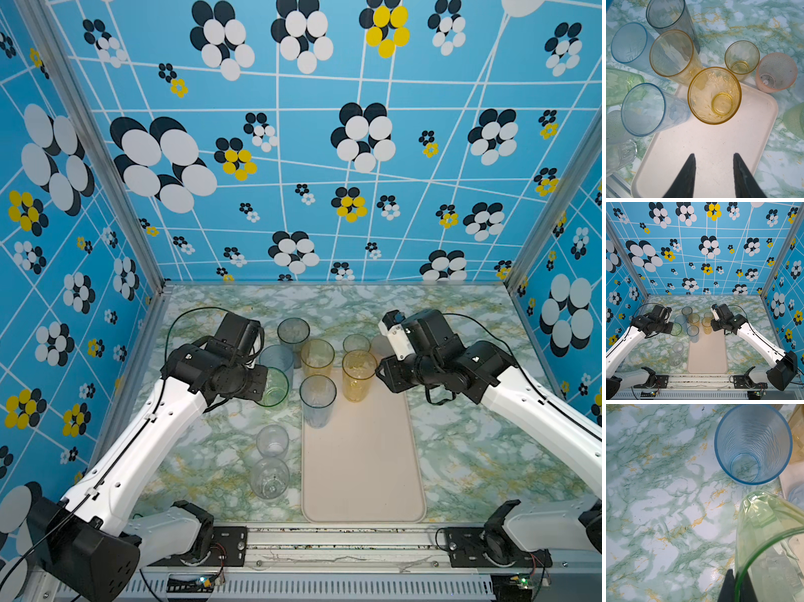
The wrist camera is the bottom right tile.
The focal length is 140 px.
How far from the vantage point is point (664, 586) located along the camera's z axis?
322 millimetres

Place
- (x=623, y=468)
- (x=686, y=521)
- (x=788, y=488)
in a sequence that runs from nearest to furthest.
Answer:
(x=788, y=488)
(x=686, y=521)
(x=623, y=468)

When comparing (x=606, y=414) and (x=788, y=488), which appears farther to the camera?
(x=606, y=414)

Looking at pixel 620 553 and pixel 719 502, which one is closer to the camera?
pixel 719 502

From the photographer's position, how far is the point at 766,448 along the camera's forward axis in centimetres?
20.5

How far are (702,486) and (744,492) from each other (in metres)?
0.09

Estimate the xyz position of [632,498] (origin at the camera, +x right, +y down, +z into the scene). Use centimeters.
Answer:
(-13.9, -1.1, 32.8)

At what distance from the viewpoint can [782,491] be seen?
0.26 m

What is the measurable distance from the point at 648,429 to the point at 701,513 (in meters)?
0.19

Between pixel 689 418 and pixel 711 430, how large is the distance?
0.168 feet

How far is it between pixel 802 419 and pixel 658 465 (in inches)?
10.44

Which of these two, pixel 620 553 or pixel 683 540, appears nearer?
pixel 683 540

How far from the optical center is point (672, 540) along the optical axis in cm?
31.5

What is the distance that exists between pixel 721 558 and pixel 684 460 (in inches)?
7.85

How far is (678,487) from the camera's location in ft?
1.01

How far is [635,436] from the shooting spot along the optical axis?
322 mm

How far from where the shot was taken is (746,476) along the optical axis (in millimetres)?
279

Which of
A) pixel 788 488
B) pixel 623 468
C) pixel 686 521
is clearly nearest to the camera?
pixel 788 488

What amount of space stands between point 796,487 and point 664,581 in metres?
0.32

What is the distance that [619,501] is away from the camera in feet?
1.10

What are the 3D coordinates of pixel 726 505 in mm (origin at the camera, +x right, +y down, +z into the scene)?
(45, 3, 290)

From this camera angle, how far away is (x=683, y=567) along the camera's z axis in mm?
312

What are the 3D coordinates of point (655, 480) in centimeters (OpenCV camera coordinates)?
(-9.4, -4.5, 31.7)
